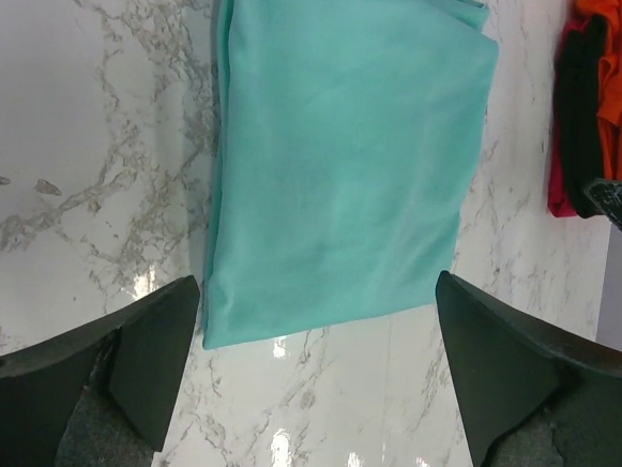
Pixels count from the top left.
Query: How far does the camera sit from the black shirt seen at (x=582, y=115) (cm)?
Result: 43.2
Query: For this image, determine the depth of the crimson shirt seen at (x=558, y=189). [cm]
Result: 46.2
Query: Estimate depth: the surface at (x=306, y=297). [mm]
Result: 238
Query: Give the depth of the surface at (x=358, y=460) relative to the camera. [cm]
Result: 31.6
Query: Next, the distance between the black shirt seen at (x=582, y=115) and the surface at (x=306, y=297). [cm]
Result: 38.3
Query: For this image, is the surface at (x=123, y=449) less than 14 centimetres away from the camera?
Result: Yes
